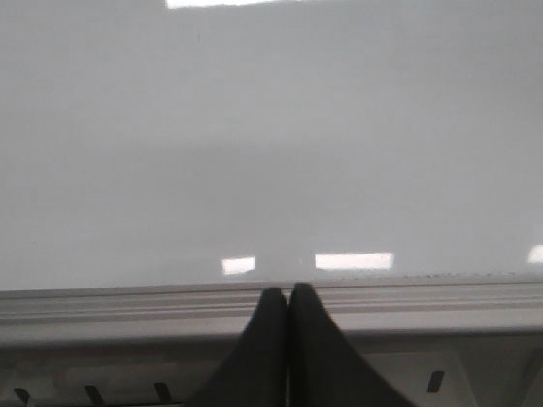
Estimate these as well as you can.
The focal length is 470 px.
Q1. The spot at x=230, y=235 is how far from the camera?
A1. 7.5 in

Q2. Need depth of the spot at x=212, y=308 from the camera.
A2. 7.2 in

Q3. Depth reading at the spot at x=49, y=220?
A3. 7.5 in

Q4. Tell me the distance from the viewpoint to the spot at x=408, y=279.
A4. 7.1 in

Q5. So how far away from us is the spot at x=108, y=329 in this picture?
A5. 7.0 in

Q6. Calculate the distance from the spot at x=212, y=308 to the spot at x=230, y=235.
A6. 1.1 in

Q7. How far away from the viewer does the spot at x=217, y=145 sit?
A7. 7.6 in

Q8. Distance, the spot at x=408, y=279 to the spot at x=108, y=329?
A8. 4.4 in

